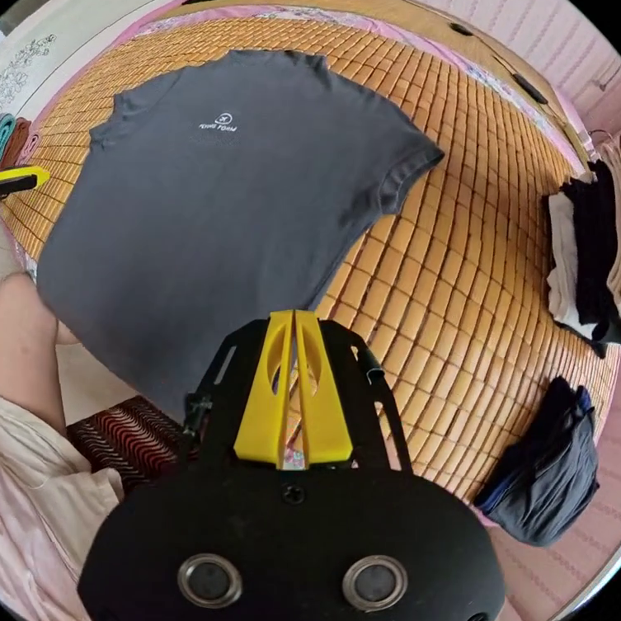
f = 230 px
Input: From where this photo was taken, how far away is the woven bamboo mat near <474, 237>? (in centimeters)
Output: That's 24.7 cm.
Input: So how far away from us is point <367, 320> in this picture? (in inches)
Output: Its depth is about 9.1 in.
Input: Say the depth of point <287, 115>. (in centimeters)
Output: 25.9 cm from the camera.
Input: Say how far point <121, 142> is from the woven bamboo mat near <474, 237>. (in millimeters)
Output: My estimate is 560 mm.
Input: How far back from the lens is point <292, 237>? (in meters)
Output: It's roughly 0.234 m from the lens.
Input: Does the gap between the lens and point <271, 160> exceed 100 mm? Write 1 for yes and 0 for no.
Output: 1
